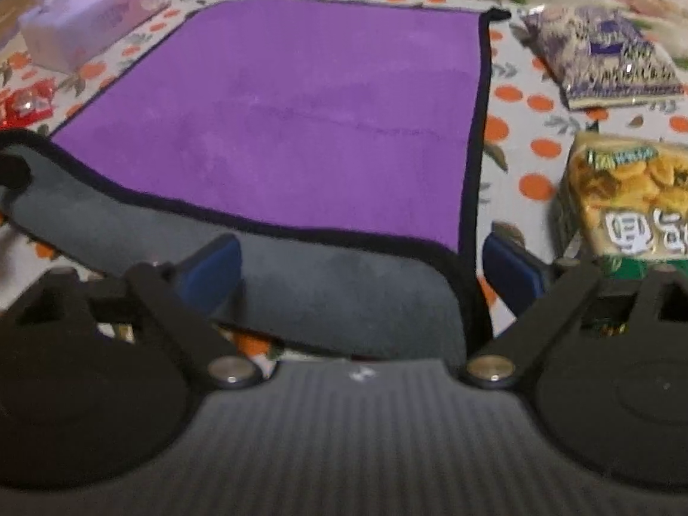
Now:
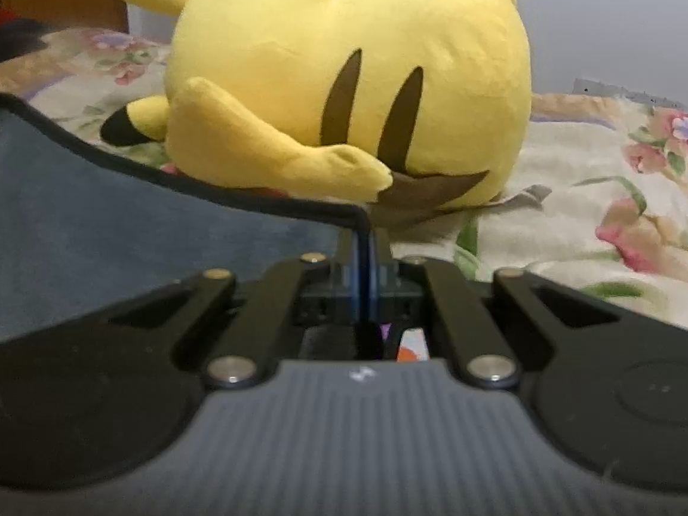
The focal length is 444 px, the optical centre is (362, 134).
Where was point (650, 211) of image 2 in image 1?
out of view
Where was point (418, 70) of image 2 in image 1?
out of view
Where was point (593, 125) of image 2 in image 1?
out of view
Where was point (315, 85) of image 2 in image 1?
out of view
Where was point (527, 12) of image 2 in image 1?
out of view
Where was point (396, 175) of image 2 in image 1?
out of view
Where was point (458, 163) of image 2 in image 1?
out of view
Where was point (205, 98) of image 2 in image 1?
out of view
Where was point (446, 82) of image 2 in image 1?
out of view
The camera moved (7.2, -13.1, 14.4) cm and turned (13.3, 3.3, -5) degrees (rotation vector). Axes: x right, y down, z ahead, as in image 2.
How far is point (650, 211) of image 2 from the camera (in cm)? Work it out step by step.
In image 1: out of view, so can't triangulate
Estimated depth ≈ 42.9 cm
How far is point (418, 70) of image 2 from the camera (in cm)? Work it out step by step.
In image 1: out of view, so can't triangulate
Estimated depth ≈ 35.9 cm
